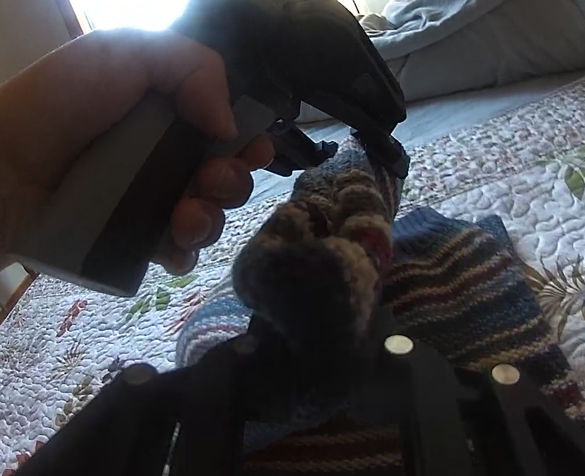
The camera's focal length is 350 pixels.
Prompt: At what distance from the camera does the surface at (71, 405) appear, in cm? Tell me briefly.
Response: About 35.7 cm from the camera.

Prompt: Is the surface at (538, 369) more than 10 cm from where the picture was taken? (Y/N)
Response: Y

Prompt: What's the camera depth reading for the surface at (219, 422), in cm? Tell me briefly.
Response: Roughly 6.1 cm.

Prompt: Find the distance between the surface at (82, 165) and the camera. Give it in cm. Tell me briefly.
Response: Roughly 8.6 cm from the viewpoint.

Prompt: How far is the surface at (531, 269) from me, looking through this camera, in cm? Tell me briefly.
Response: Maybe 23.9 cm.

